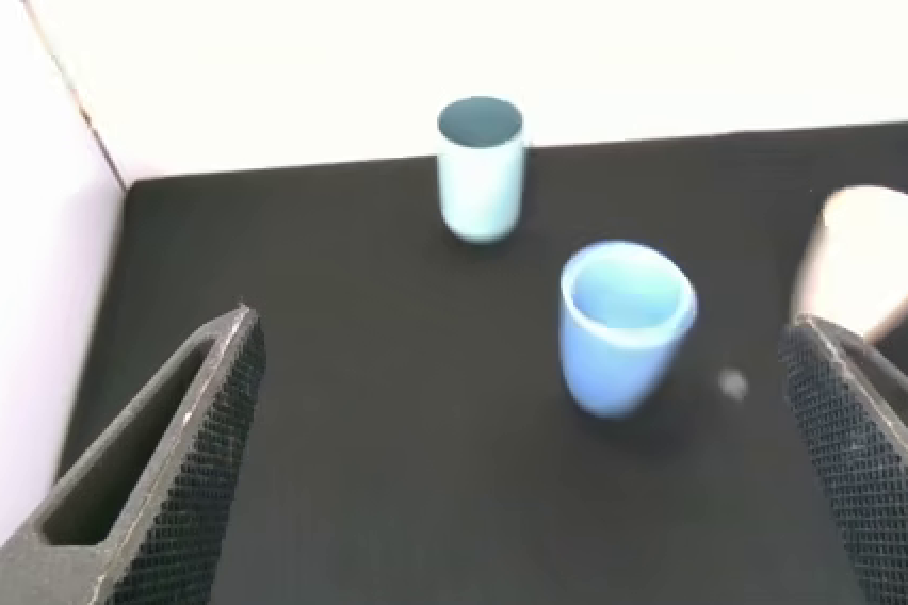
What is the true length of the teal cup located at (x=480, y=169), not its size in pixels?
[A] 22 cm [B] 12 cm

B

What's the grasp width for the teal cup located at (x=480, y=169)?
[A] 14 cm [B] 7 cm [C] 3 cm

B

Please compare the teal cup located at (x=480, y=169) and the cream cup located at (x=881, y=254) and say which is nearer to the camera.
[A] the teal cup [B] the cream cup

B

